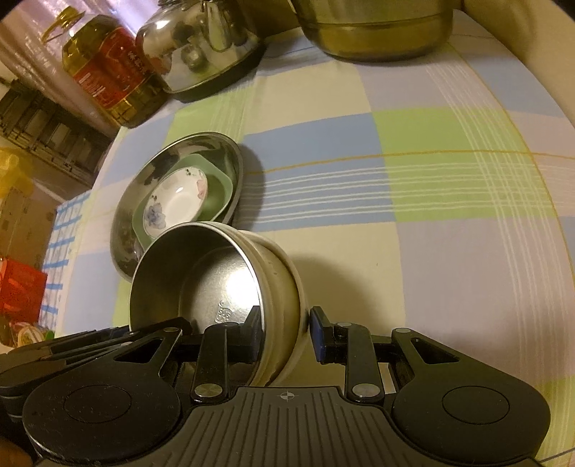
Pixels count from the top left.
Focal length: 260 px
### Between the surface at column 434, row 289 and the surface at column 382, row 79, how far is it, in centimeters? Digits only.
28.1

### Determine the distance from the surface at column 340, row 358 to the surface at column 235, row 59. In centimeters, please. Digits only.
48.6

### What depth would a depth sensor at the camera report for the surface at column 494, row 201, in centimeters? Digits only.
19.0

### in the picture how much farther away the surface at column 74, row 187 is than the surface at column 434, row 289
In centimeters, please. Digits only.
138.1

### Find the depth of the surface at column 369, row 260. In centimeters, please. Digits only.
21.8

### Depth of the surface at column 340, row 358 from the viewer, in centimeters? Digits only.
9.4

### Work out how far the surface at column 382, row 79 is from the camera's viewpoint. In centimeters, please. Digits only.
29.4

### I'd like the distance from the camera to the surface at column 235, row 59. In centimeters, please. Digits only.
38.3

